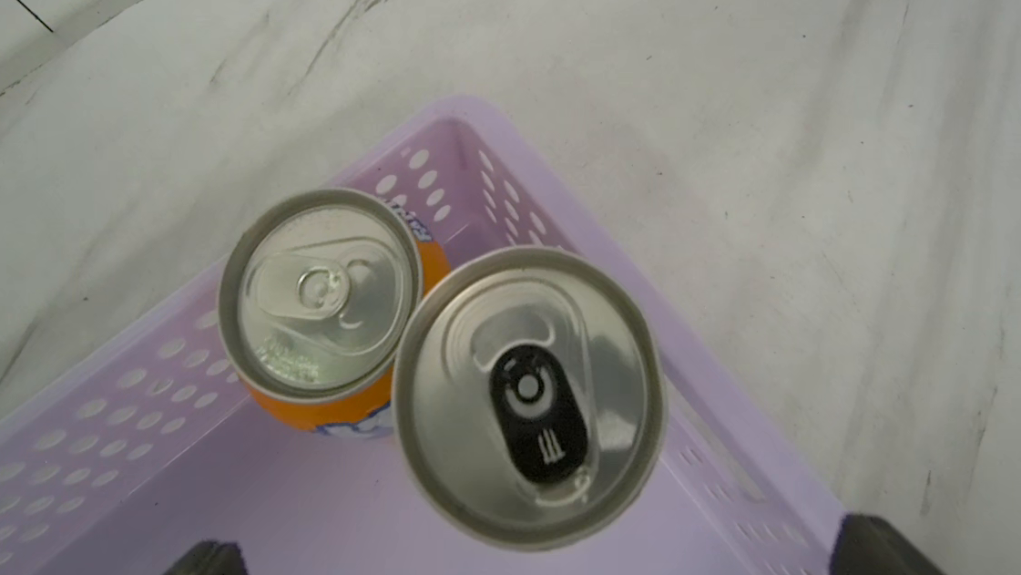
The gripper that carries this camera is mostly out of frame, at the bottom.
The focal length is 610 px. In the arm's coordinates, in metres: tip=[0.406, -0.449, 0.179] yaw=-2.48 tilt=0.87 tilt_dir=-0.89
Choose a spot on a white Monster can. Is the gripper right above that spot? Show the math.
White Monster can: pixel (532, 394)
Spot straight below the gripper: (505, 552)
Error right in the picture ≈ 0.005 m
Error up in the picture ≈ 0.025 m
Picture right, in the arm's axes = (cos(yaw), sin(yaw)) = (cos(-2.48), sin(-2.48)) = (-0.789, -0.614)
Picture up, in the arm's axes = (-sin(yaw), cos(yaw)) = (0.614, -0.789)
Move = error right · picture right + error up · picture up = 0.005 · (-0.789, -0.614) + 0.025 · (0.614, -0.789) = (0.011, -0.023) m
New position = tip + move = (0.406, -0.449) + (0.011, -0.023) = (0.417, -0.472) m
Length of the move = √(0.011² + (-0.023)²) = 0.025 m
Lined up (within 0.02 m)? 0.025 ≥ 0.02, so no
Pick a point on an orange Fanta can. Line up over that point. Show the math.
Orange Fanta can: pixel (319, 294)
Spot straight below the gripper: (505, 552)
Error right in the picture ≈ -0.048 m
Error up in the picture ≈ 0.052 m
Picture right, in the arm's axes = (cos(yaw), sin(yaw)) = (cos(-2.48), sin(-2.48)) = (-0.789, -0.614)
Picture up, in the arm's axes = (-sin(yaw), cos(yaw)) = (0.614, -0.789)
Move = error right · picture right + error up · picture up = -0.048 · (-0.789, -0.614) + 0.052 · (0.614, -0.789) = (0.070, -0.012) m
New position = tip + move = (0.406, -0.449) + (0.070, -0.012) = (0.476, -0.461) m
Length of the move = √(0.070² + (-0.012)²) = 0.071 m
Lined up before the move (within 0.02 m)? 0.071 ≥ 0.02, so no
